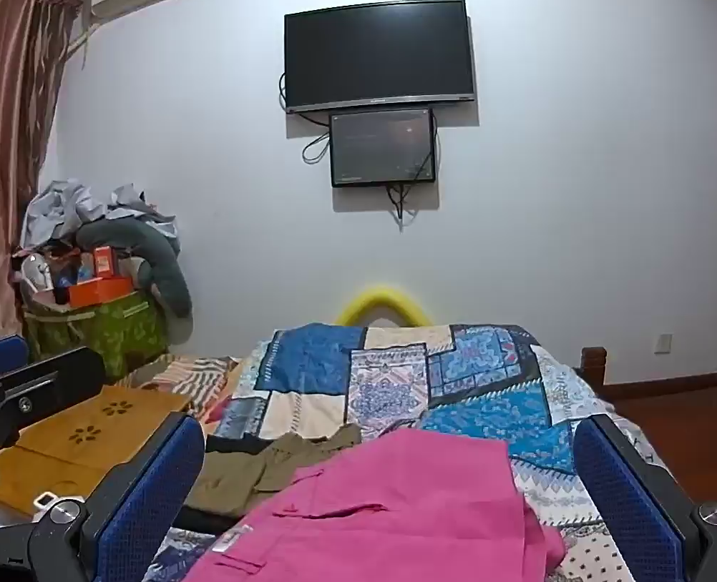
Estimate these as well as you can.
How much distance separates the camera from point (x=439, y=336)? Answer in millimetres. It's 1003mm away.
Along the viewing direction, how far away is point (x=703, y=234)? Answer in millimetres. I'd say 1516mm.
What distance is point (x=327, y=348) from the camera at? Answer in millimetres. That's 1022mm.
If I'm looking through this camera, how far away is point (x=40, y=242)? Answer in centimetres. Depth: 167.5cm.
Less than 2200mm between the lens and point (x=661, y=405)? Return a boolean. True
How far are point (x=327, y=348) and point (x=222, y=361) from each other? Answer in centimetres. Close to 42.6cm.
